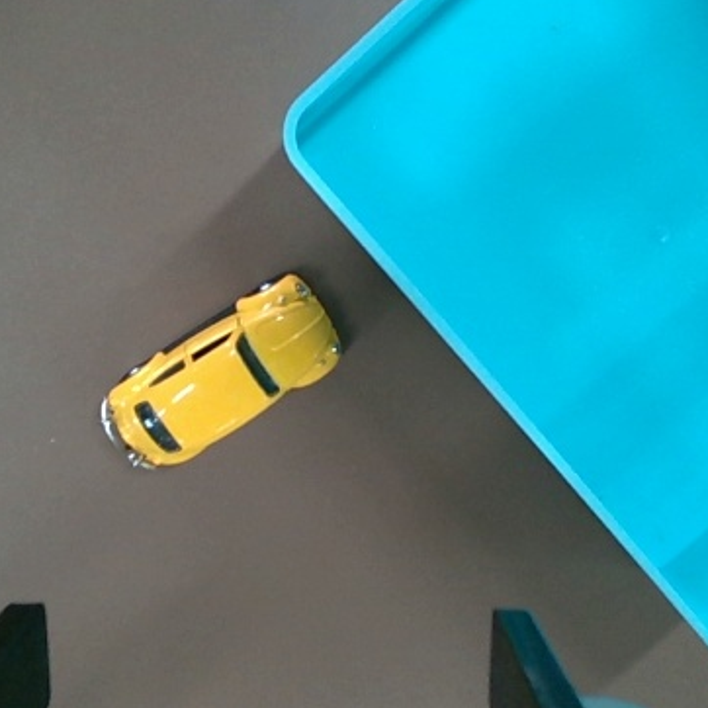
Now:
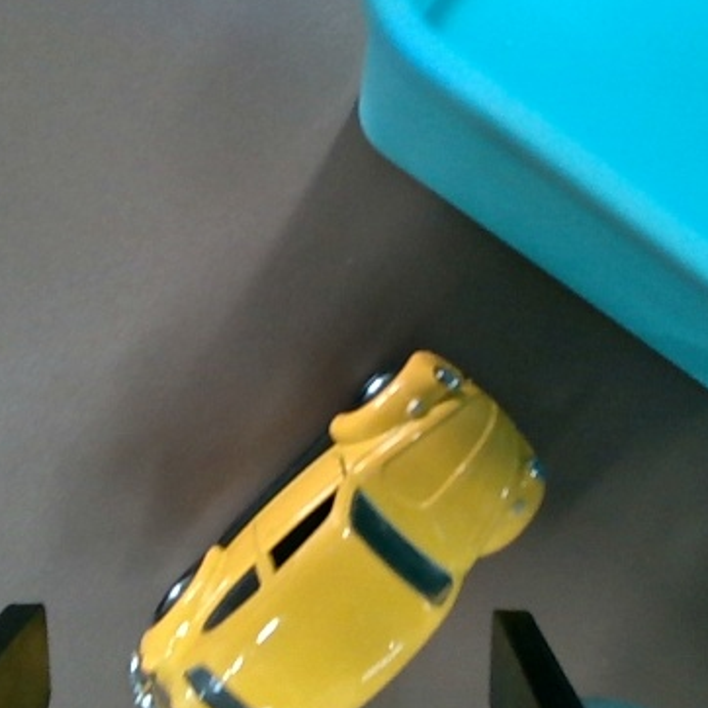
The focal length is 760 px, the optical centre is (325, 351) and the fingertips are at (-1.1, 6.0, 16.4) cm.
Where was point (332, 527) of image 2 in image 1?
[226, 348]
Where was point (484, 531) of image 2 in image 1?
[301, 369]
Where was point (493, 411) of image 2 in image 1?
[321, 313]
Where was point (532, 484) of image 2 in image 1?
[332, 355]
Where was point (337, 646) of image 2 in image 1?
[216, 406]
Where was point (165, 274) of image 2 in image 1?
[165, 201]
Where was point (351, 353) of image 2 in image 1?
[256, 264]
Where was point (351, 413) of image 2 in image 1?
[248, 297]
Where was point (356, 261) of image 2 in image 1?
[270, 218]
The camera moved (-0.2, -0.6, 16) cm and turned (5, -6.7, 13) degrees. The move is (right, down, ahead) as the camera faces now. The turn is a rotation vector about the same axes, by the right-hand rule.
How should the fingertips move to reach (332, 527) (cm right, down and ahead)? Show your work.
In image 1: (226, 348)
Lens distortion: small
Without the rotation = (226, 348) rotated by (-5, 6.7, -13) degrees = (324, 426)
Disparity in y = 426 - 527 = -101 px
Pixels from centre = 426 - 351 = 75 px
Depth = (focal length * move down - pixels from centre * move ahead) / disparity = (760 * (-0.6) - 75 * 16) / (-101) = (-456 - 1200) / (-101) = -1656 / (-101) = 16.4 cm
Right of the camera = (x - centre x) * depth / focal length = (332 - 325) * 16.4 / 760 = 0.2 cm
Down from the camera = (y - centre y) * depth / focal length = (527 - 351) * 16.4 / 760 = 3.8 cm
Offset = (right, down, depth) - fingertips = (0.2, 3.8, 16.4) - (-1.1, 6.0, 16.4) = (1.3, -2.2, 0.0) cm
Between the fingers? no
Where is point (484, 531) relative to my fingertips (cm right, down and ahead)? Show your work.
In image 1: (301, 369)
Lens distortion: small
Without the rotation = (301, 369) rotated by (-5, 6.7, -13) degrees = (402, 430)
Disparity in y = 430 - 531 = -101 px
Pixels from centre = 430 - 351 = 79 px
Depth = (focal length * move down - pixels from centre * move ahead) / disparity = (760 * (-0.6) - 79 * 16) / (-101) = (-456 - 1264) / (-101) = -1720 / (-101) = 17.0 cm
Right of the camera = (x - centre x) * depth / focal length = (484 - 325) * 17.0 / 760 = 3.6 cm
Down from the camera = (y - centre y) * depth / focal length = (531 - 351) * 17.0 / 760 = 4.0 cm
Offset = (right, down, depth) - fingertips = (3.6, 4.0, 17.0) - (-1.1, 6.0, 16.4) = (4.7, -2.0, 0.6) cm
Between the fingers? maybe
